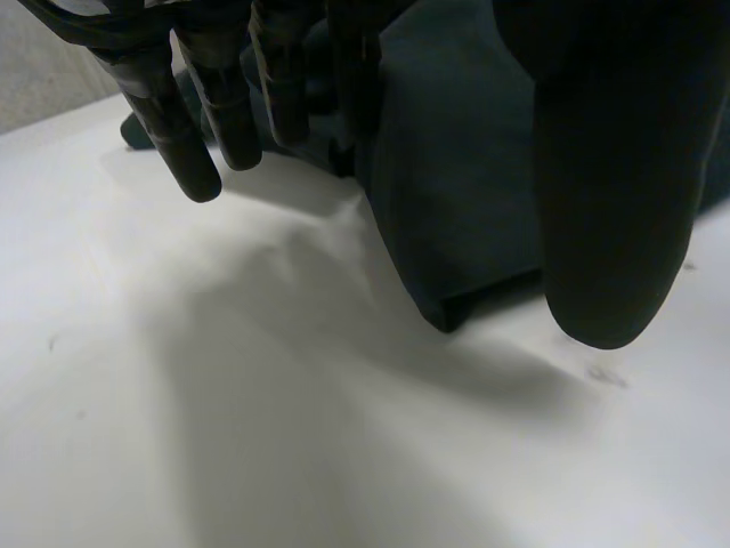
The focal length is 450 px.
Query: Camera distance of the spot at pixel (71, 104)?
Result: roughly 570mm
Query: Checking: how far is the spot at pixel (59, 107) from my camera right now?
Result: roughly 563mm
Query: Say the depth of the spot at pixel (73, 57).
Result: roughly 554mm
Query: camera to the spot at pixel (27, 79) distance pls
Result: roughly 535mm
